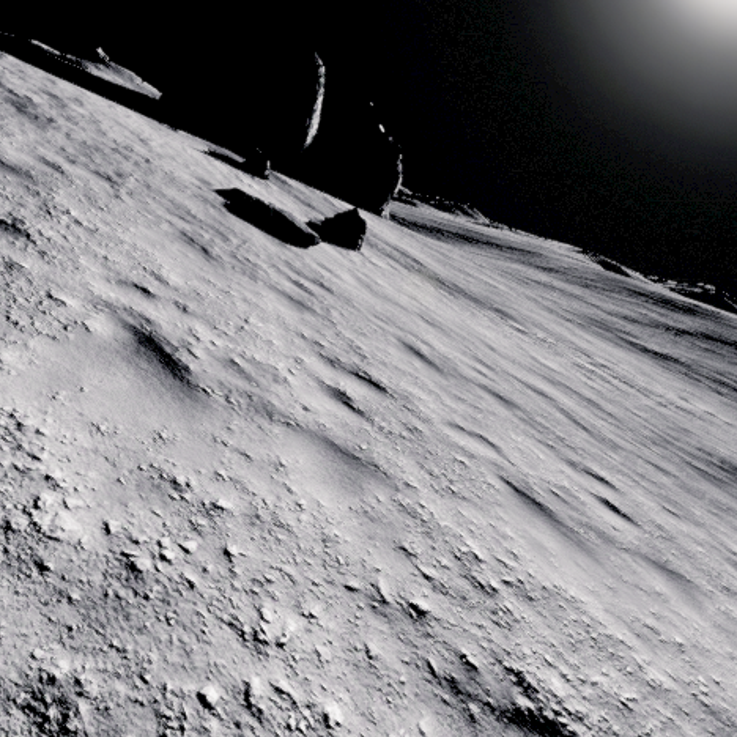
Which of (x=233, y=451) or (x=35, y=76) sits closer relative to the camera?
(x=233, y=451)

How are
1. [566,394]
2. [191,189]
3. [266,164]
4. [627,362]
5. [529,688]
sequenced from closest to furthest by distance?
[529,688]
[191,189]
[566,394]
[266,164]
[627,362]

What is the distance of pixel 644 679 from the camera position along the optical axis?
12.1 feet

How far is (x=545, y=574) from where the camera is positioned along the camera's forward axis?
4.31 metres

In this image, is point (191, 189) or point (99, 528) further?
point (191, 189)

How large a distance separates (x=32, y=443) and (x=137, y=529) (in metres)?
0.75

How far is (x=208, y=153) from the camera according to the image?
1982 cm

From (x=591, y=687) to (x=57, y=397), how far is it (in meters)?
3.79

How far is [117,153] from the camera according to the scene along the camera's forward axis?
10.7 meters

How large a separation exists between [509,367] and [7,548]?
12224 mm

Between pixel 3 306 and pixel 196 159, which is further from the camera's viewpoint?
pixel 196 159

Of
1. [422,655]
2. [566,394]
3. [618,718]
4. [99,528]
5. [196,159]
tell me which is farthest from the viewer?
[196,159]

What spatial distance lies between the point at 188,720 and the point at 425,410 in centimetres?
503

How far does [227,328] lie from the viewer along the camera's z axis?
5320mm

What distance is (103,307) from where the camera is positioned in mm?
4221

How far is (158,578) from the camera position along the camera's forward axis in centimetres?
221

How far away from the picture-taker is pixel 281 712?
6.54 feet

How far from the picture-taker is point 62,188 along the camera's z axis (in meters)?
6.59

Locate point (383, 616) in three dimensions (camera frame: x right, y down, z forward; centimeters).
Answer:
(8, 139, 280)

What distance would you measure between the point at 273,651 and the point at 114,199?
7.32 metres

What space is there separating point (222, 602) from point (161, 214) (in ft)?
24.0

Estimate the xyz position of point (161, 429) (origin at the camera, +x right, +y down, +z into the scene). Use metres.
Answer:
(-1.36, 0.40, 3.18)

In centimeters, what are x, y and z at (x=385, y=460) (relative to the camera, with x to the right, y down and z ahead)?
(13, 83, 455)
